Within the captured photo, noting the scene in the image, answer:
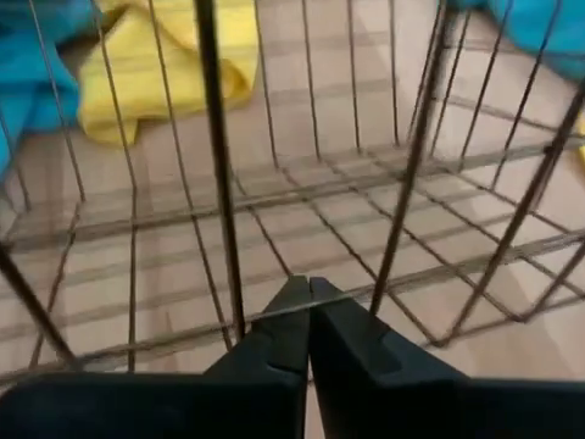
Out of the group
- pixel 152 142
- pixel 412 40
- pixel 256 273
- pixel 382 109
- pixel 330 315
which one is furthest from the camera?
pixel 412 40

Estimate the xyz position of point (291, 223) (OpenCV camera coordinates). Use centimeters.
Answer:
(-0.1, 0.2, 22.4)

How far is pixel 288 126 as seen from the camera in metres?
0.262

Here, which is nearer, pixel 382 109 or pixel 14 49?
pixel 14 49

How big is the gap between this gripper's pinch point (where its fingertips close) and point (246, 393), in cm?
7.5

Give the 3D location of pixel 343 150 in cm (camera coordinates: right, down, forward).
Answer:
(3.2, -4.4, 25.7)

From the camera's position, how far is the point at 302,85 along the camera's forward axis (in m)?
0.284

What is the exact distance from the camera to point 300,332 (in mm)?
72

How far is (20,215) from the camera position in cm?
20.3

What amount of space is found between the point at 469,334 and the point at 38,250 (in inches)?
8.74

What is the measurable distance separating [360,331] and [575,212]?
0.247 metres

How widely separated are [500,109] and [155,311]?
276 mm

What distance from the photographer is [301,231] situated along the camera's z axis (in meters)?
0.222

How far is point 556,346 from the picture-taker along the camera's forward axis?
20.7 cm

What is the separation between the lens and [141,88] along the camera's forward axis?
0.751 ft

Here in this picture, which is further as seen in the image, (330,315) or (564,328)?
(564,328)

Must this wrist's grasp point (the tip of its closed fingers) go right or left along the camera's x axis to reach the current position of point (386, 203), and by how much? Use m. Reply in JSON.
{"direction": "right", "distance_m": 0.051}

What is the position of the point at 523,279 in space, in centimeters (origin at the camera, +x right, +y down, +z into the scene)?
(12.8, 3.4, 22.5)

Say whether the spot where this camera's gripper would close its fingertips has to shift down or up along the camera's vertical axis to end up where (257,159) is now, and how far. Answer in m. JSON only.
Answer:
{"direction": "up", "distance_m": 0.056}

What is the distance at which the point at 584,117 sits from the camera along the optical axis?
1.008 feet

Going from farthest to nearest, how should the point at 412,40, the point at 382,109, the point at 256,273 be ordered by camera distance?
the point at 412,40 > the point at 382,109 > the point at 256,273

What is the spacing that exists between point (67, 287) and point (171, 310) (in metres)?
0.053

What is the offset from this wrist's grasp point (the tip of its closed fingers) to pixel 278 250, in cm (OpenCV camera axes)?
(-1.3, -0.2, 10.4)

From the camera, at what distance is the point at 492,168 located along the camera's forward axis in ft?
0.874

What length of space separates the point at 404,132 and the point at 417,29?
0.406ft

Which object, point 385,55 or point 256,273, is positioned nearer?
point 256,273
